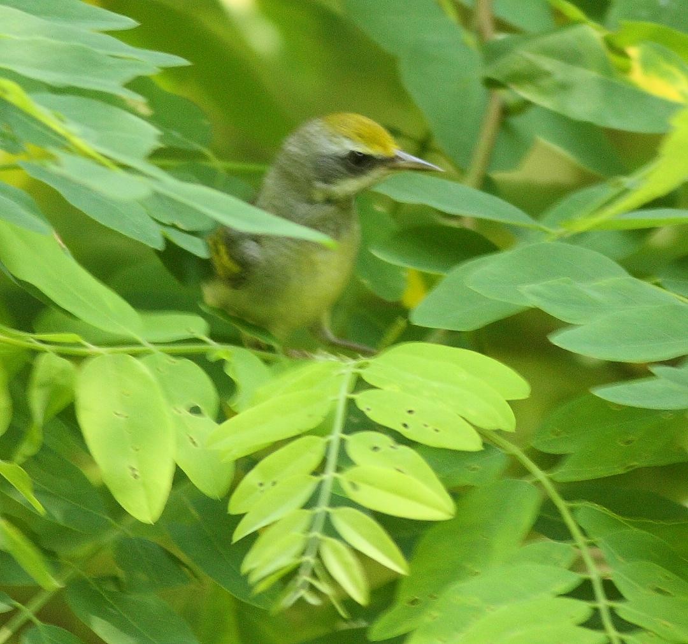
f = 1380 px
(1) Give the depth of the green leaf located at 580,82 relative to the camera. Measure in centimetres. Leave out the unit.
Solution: 31.5
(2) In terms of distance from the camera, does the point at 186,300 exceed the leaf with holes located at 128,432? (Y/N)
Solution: Y
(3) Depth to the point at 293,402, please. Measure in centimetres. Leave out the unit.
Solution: 23.3
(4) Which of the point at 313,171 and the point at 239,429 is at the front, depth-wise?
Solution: point at 239,429
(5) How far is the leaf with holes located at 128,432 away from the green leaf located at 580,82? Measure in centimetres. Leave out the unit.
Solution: 14.2
